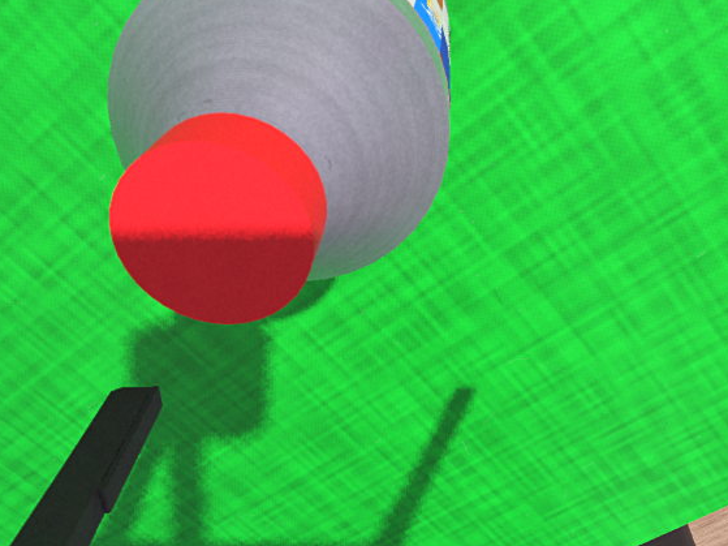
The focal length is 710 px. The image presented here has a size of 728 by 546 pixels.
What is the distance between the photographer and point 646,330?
0.29 metres

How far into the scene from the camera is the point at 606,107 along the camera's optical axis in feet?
0.80

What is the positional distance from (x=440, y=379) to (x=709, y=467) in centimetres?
13.4

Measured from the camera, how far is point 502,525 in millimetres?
352

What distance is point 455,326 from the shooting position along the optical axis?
0.972 ft

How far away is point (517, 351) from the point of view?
299mm

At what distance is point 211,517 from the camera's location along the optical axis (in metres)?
0.37

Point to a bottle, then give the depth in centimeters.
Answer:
(300, 81), 12.0 centimeters

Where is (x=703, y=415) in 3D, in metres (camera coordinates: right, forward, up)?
(0.151, 0.306, -0.063)

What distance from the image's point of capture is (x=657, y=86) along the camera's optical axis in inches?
9.42

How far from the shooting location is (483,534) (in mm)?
356

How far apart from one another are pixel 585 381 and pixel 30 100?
0.800ft

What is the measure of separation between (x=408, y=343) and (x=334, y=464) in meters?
0.08

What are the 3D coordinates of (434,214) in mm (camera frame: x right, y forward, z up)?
(27, 272, 22)
